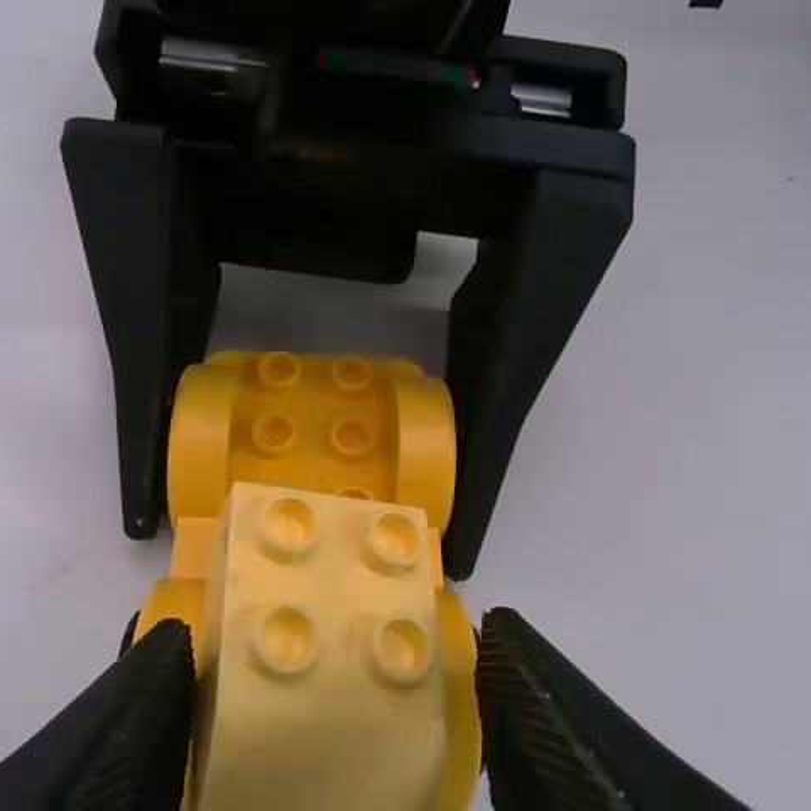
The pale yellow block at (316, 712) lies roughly 1 centimeter from the fingertips.
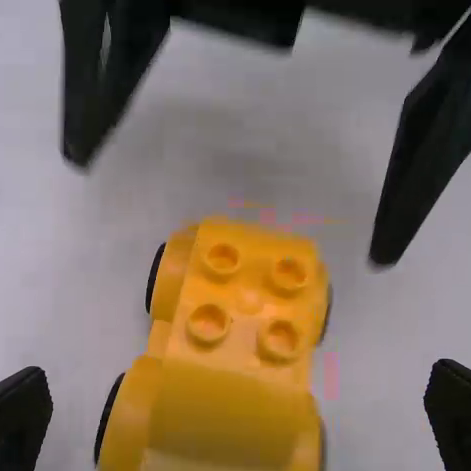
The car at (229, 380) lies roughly 1 centimeter from the fingertips.
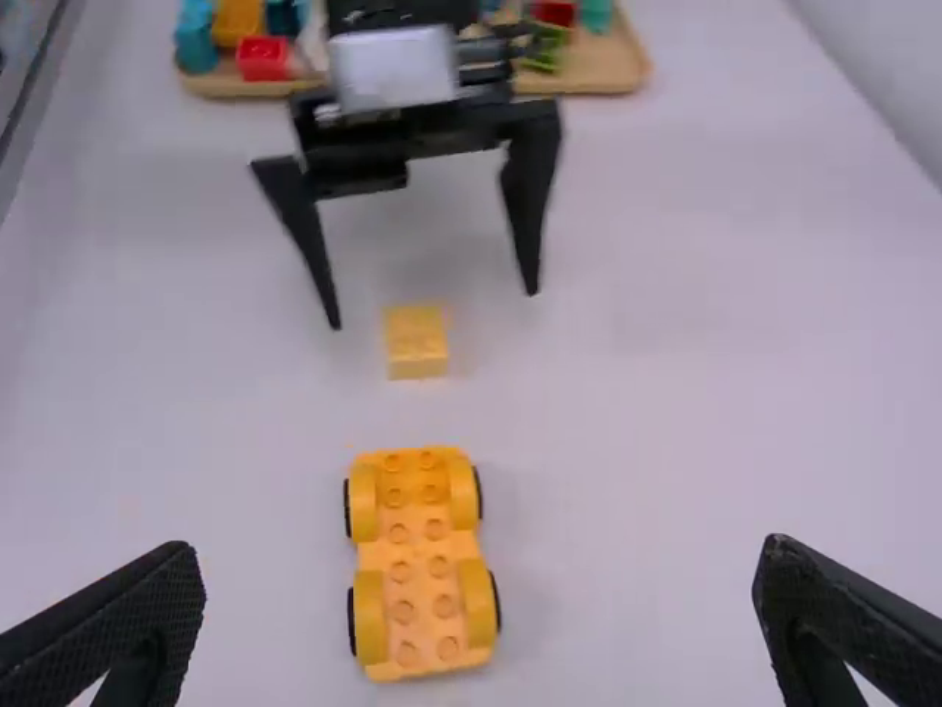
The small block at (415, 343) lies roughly 21 centimeters from the fingertips.
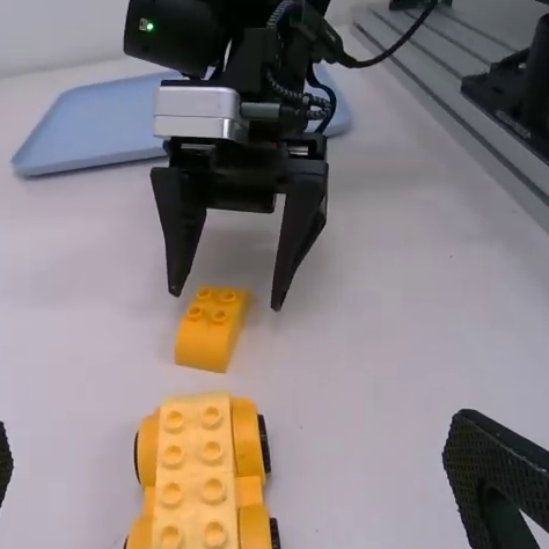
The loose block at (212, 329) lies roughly 17 centimeters from the fingertips.
